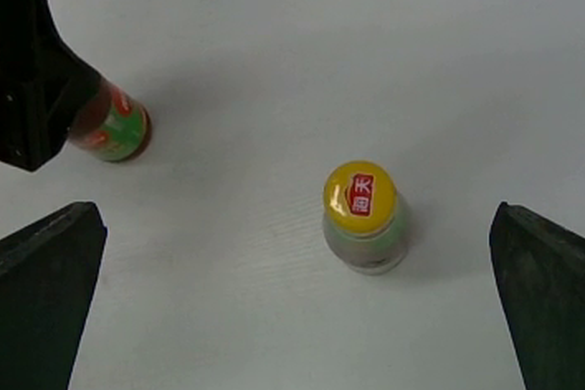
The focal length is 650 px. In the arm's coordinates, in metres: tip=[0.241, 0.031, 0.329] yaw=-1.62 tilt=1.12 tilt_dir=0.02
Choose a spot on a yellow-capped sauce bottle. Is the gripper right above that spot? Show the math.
Yellow-capped sauce bottle: pixel (366, 210)
Spot straight below the gripper: (355, 266)
Offset right in the image ~ 0.011 m
Offset up in the image ~ 0.019 m
Image right, in the arm's axes = (cos(yaw), sin(yaw)) = (cos(-1.62), sin(-1.62)) = (-0.049, -0.999)
Image up, in the arm's axes = (-sin(yaw), cos(yaw)) = (0.999, -0.049)
Move = offset right * image right + offset up * image up = 0.011 * (-0.049, -0.999) + 0.019 * (0.999, -0.049) = (0.018, -0.012) m
Target = tip + move = (0.241, 0.031) + (0.018, -0.012) = (0.259, 0.019) m
Distance to move = sqrt(0.018**2 + (-0.012)**2) = 0.022 m
Lined up (within 0.02 m)? 0.022 >= 0.02, so no
